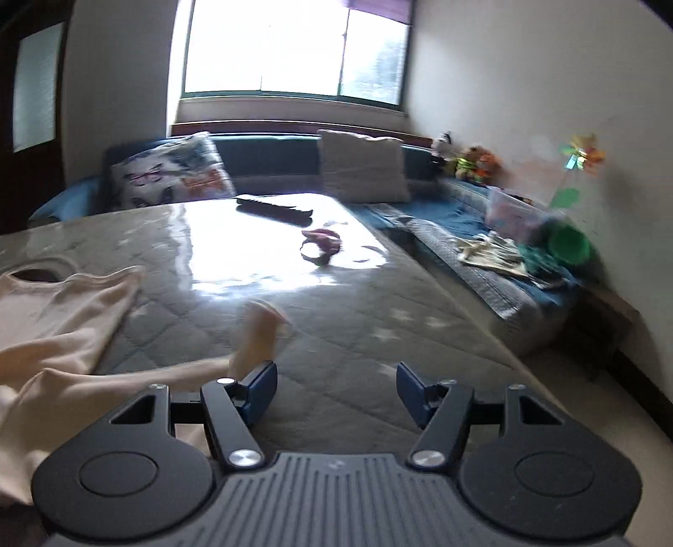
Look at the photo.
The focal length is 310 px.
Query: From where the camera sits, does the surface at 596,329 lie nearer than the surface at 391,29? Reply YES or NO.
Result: YES.
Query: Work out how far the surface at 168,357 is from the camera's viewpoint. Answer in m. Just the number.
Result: 0.23
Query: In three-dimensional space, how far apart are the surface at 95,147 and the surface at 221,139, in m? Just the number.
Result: 0.90
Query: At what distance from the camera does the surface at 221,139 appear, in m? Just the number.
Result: 1.61
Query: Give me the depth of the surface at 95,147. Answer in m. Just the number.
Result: 1.38
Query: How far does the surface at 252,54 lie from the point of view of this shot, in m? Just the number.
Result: 2.01
